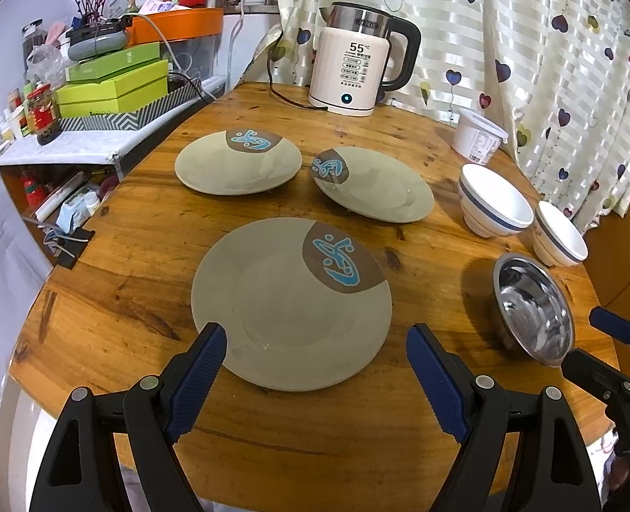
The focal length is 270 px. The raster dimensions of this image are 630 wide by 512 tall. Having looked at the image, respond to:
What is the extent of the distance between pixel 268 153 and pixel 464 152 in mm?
396

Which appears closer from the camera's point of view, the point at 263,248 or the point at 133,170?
the point at 263,248

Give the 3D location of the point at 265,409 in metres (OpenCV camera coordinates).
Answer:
(-0.031, 0.098, 0.150)

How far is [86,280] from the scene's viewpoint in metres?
0.18

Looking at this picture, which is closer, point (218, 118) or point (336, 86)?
point (218, 118)

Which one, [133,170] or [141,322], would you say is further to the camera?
[133,170]

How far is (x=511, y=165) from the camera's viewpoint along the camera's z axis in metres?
0.54

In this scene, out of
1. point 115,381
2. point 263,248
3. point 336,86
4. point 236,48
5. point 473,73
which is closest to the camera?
point 115,381

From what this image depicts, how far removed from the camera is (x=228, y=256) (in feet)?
0.69

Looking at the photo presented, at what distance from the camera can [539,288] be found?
8.78 inches

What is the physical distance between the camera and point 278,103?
483 mm

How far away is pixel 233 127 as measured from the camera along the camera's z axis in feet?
1.25

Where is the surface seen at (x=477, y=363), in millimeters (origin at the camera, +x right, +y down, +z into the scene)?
(140, 92, 188)

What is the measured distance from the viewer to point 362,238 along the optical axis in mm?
261

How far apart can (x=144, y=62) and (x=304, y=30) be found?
14.90 inches

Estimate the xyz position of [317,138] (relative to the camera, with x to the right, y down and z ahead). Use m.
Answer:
(0.004, -0.181, 0.389)

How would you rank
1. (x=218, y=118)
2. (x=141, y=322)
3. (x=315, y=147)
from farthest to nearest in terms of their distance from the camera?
(x=218, y=118)
(x=315, y=147)
(x=141, y=322)

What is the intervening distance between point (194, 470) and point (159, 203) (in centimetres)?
25.1

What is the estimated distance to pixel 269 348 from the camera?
17.3cm

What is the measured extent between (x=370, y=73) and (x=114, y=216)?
0.49 metres

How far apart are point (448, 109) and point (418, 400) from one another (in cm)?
75.9

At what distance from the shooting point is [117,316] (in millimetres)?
167

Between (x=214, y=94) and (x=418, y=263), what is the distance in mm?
652
